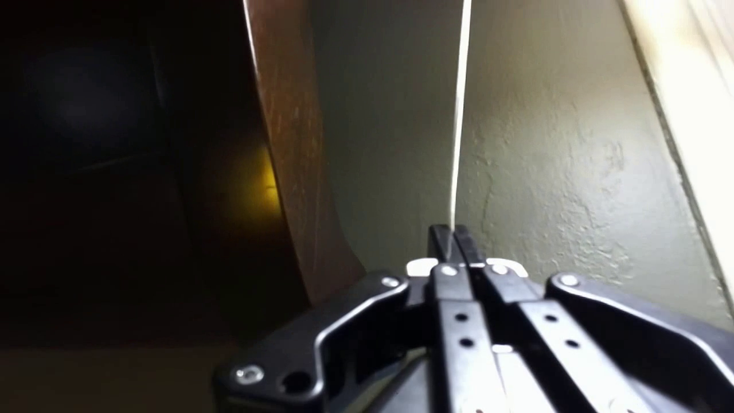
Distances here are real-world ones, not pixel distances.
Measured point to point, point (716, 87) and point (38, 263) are 19.7 inches apart.
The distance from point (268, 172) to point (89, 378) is 11.5 inches.
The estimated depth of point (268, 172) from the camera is 8.2 inches.
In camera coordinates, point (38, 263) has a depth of 12.1 inches.
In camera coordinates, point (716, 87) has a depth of 11.6 inches.
